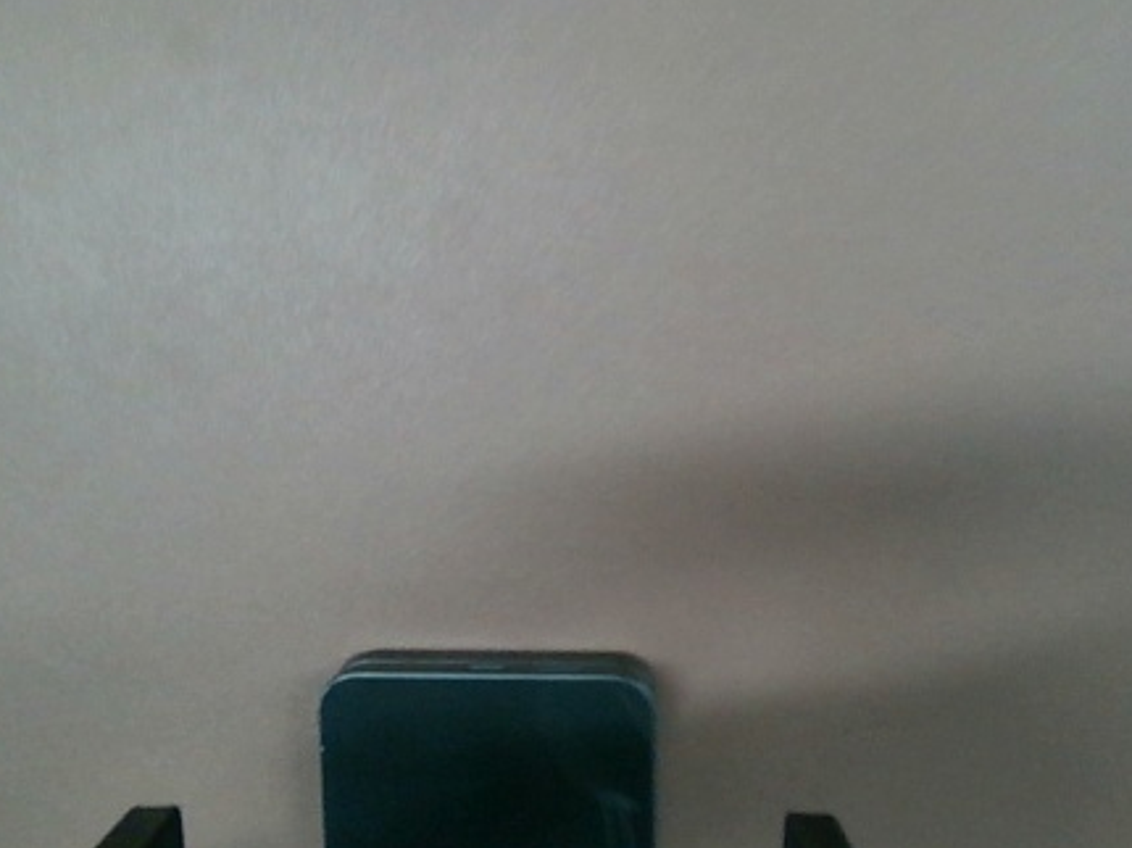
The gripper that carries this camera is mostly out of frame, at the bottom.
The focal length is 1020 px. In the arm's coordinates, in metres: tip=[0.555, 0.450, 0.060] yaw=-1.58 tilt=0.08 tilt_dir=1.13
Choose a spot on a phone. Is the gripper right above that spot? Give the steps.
Phone: at (490, 778)
Where the gripper would land: (523, 732)
Offset right in the picture ~ -0.008 m
Offset up in the picture ~ -0.010 m
Picture right, in the arm's axes = (cos(yaw), sin(yaw)) = (cos(-1.58), sin(-1.58)) = (-0.009, -1.000)
Picture up, in the arm's axes = (-sin(yaw), cos(yaw)) = (1.000, -0.009)
Move = offset right * picture right + offset up * picture up = -0.008 * (-0.009, -1.000) + (-0.010) * (1.000, -0.009) = (-0.010, 0.008) m
New position = tip + move = (0.555, 0.450) + (-0.010, 0.008) = (0.545, 0.458) m
Length of the move = sqrt((-0.010)**2 + 0.008**2) = 0.013 m
Lined up (within 0.02 m)? 0.013 < 0.02, so yes
